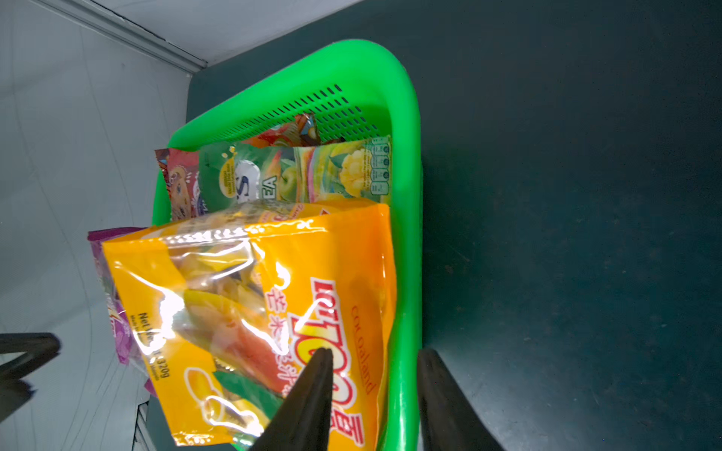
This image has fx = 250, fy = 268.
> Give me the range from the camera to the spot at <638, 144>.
6.1 inches
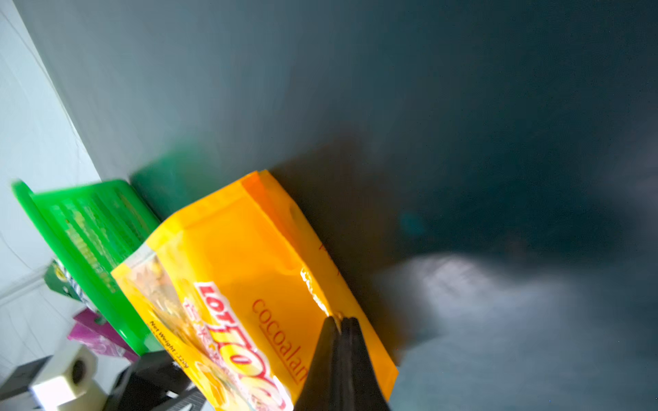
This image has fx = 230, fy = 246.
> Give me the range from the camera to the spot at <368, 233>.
4.0 inches
